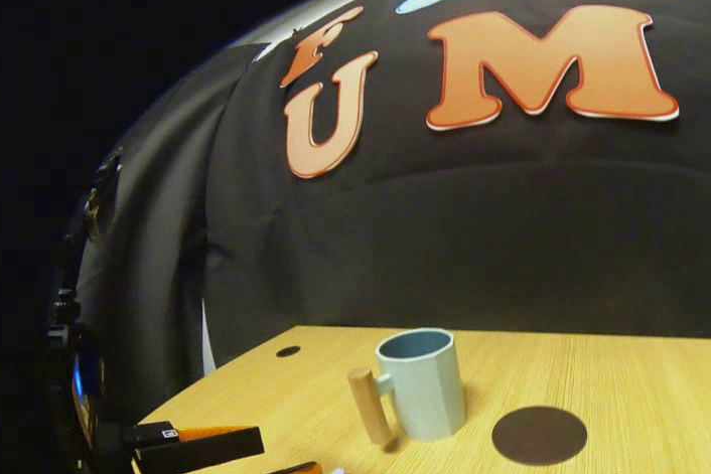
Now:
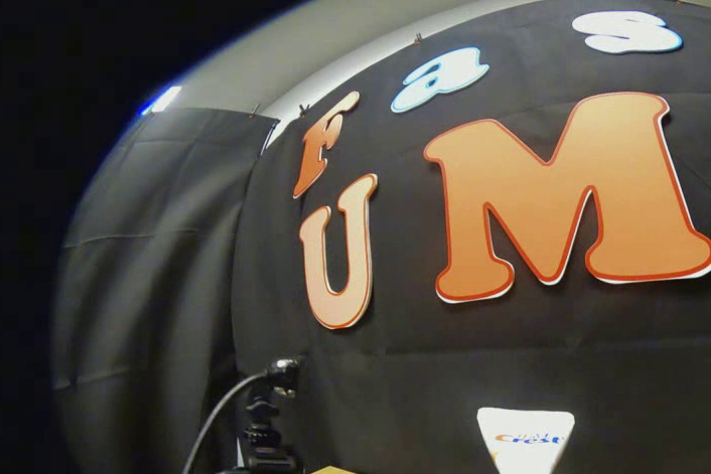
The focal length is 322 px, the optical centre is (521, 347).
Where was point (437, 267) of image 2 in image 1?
[429, 106]
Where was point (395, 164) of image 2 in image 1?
[395, 45]
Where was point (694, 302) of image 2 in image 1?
[658, 139]
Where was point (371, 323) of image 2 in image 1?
[353, 162]
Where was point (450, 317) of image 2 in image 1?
[436, 142]
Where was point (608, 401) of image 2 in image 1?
[579, 214]
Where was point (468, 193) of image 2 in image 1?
[467, 55]
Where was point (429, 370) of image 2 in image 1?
[410, 197]
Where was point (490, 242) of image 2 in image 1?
[483, 85]
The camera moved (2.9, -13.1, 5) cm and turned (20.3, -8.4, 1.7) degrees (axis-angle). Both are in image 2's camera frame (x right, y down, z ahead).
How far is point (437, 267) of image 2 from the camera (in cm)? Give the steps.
In image 1: (429, 106)
Lens distortion: too large to triangulate
Depth by eye: about 42.7 cm
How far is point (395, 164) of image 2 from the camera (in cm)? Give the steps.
In image 1: (395, 45)
Lens distortion: too large to triangulate
Depth by eye: about 43.6 cm
